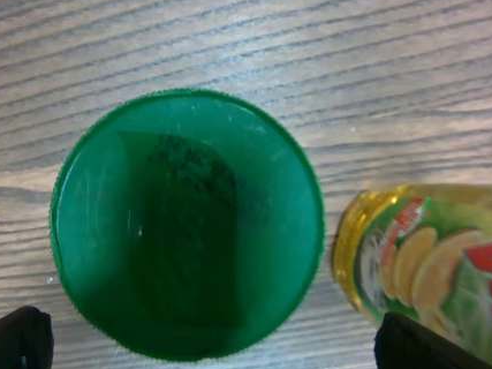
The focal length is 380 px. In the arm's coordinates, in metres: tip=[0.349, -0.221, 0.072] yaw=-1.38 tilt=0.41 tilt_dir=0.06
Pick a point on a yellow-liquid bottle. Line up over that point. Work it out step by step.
Yellow-liquid bottle: pixel (456, 254)
Where the gripper would land: (207, 329)
Error right in the picture ≈ 0.068 m
Error up in the picture ≈ 0.018 m
Picture right, in the arm's axes = (cos(yaw), sin(yaw)) = (cos(-1.38), sin(-1.38)) = (0.190, -0.982)
Picture up, in the arm's axes = (-sin(yaw), cos(yaw)) = (0.982, 0.190)
Move = error right * picture right + error up * picture up = 0.068 * (0.190, -0.982) + 0.018 * (0.982, 0.190) = (0.031, -0.063) m
Target = tip + move = (0.349, -0.221) + (0.031, -0.063) = (0.380, -0.284) m
Length of the move = sqrt(0.031^2 + (-0.063)^2) = 0.070 m
Already lined up (within 0.02 m)? 0.070 >= 0.02, so no
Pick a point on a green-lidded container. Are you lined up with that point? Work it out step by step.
Green-lidded container: pixel (188, 218)
Where the gripper would land: (207, 329)
Error right in the picture ≈ -0.005 m
Error up in the picture ≈ 0.028 m
Picture right, in the arm's axes = (cos(yaw), sin(yaw)) = (cos(-1.38), sin(-1.38)) = (0.190, -0.982)
Picture up, in the arm's axes = (-sin(yaw), cos(yaw)) = (0.982, 0.190)
Move = error right * picture right + error up * picture up = -0.005 * (0.190, -0.982) + 0.028 * (0.982, 0.190) = (0.027, 0.010) m
Target = tip + move = (0.349, -0.221) + (0.027, 0.010) = (0.376, -0.211) m
Length of the move = sqrt(0.027^2 + 0.010^2) = 0.029 m
Lined up (within 0.02 m)? 0.029 >= 0.02, so no
